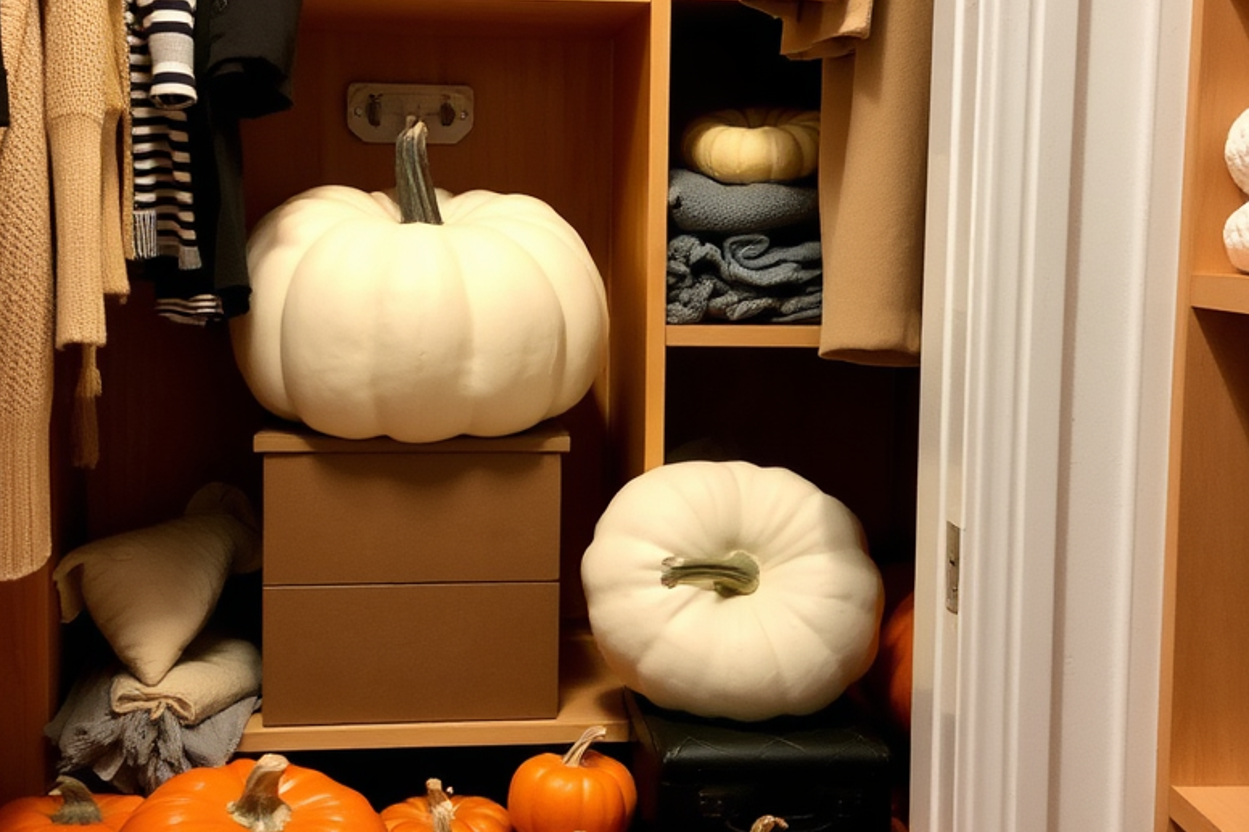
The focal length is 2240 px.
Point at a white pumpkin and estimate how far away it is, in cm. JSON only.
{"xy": [419, 311], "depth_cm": 217.7}
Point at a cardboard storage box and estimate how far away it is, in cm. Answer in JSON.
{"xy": [409, 578], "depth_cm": 225.0}
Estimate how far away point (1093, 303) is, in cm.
168.3
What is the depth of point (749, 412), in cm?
269.8
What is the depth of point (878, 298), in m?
2.027
